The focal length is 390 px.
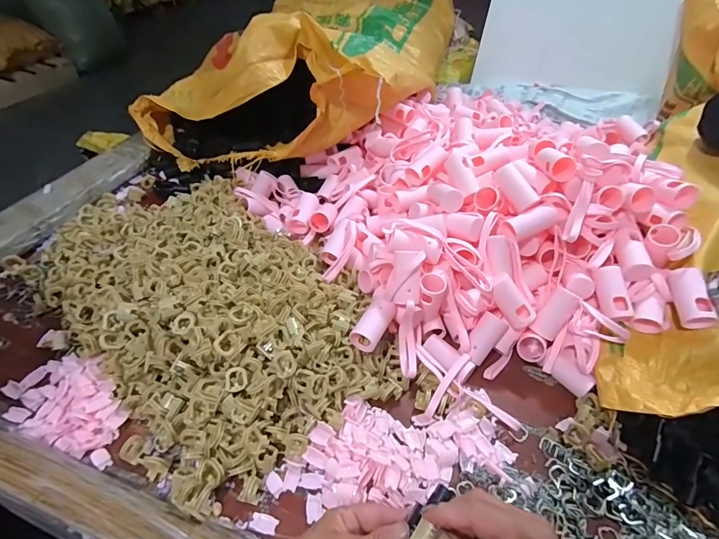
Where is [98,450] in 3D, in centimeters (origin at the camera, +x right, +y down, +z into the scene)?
(-25.5, 17.7, 38.4)

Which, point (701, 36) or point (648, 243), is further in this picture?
point (701, 36)

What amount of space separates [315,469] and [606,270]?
397 millimetres

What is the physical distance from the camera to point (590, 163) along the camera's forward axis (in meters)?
0.470

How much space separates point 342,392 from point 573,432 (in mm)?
261

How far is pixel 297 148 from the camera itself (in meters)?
0.649

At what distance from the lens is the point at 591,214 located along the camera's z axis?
0.475 meters

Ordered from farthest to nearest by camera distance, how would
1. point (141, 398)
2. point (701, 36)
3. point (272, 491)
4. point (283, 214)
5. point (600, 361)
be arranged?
1. point (701, 36)
2. point (283, 214)
3. point (600, 361)
4. point (141, 398)
5. point (272, 491)

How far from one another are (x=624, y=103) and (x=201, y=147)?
0.959m

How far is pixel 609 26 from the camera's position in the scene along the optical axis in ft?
2.906

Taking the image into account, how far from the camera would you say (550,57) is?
3.181 ft

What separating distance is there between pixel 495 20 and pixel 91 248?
99.3 centimetres

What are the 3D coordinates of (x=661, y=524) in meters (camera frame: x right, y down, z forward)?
(0.286, 0.242, 0.373)

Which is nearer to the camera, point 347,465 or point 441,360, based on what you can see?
point 347,465

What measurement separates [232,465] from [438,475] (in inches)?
7.87

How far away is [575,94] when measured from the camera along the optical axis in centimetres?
97.1

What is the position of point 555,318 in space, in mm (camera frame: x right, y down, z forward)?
(235, 58, 470)

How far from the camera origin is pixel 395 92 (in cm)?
65.9

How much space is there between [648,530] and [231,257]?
1.734 feet

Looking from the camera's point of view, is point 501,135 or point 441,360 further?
point 501,135

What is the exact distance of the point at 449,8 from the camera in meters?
1.074

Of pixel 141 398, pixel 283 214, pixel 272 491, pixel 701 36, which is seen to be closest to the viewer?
pixel 272 491

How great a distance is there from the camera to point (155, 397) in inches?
15.75
